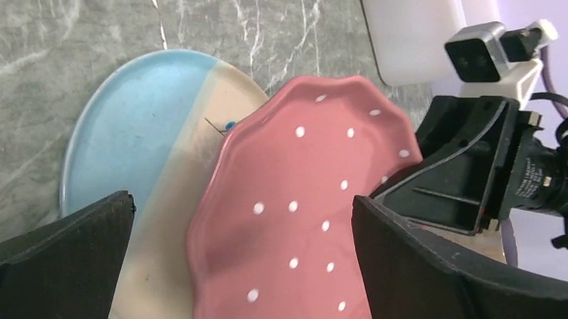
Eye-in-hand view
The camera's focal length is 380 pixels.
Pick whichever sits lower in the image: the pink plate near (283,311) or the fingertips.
The pink plate near (283,311)
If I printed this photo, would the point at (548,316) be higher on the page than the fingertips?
No
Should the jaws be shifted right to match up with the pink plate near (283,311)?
Yes
